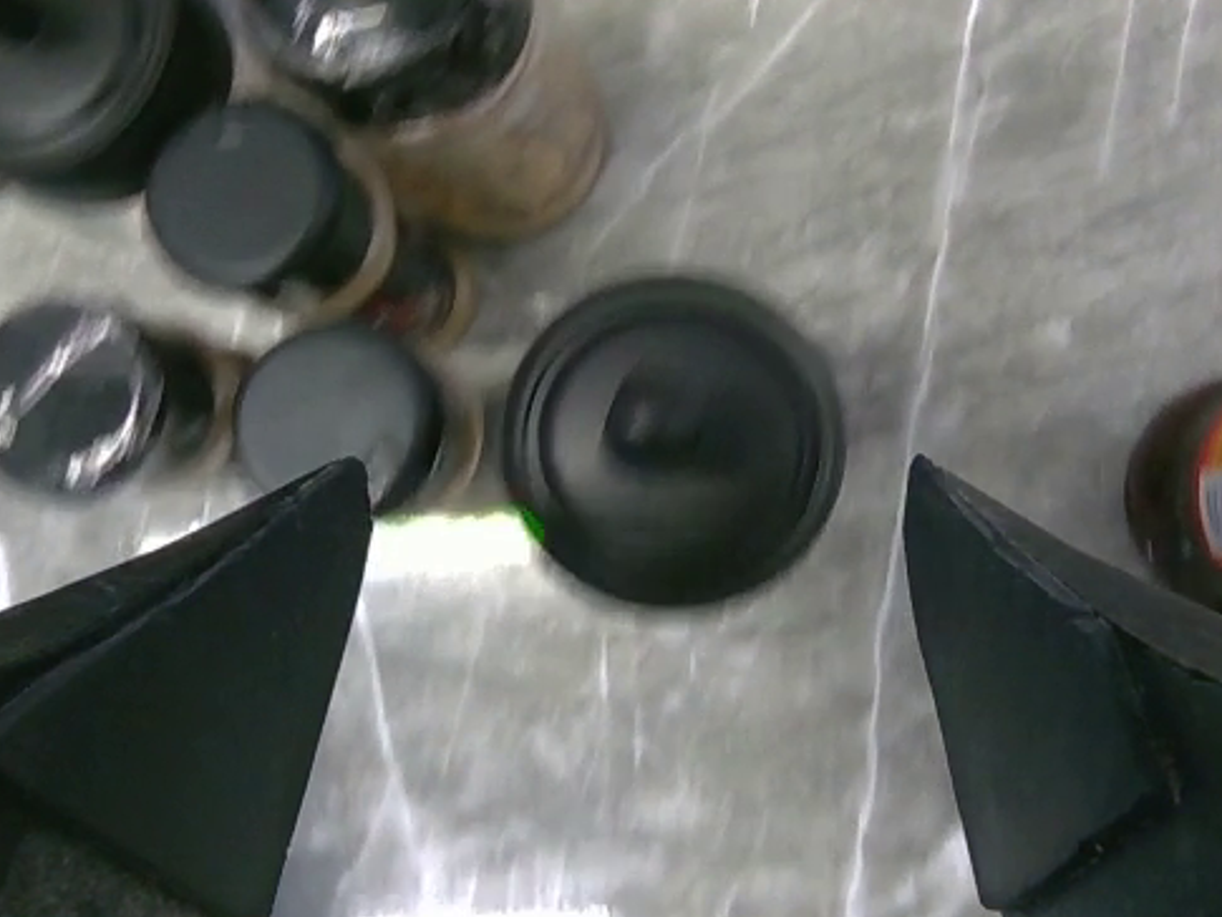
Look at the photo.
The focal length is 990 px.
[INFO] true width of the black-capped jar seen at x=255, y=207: 3.2 cm
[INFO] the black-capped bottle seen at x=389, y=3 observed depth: 18.6 cm
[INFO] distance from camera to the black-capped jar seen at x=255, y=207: 19.0 cm
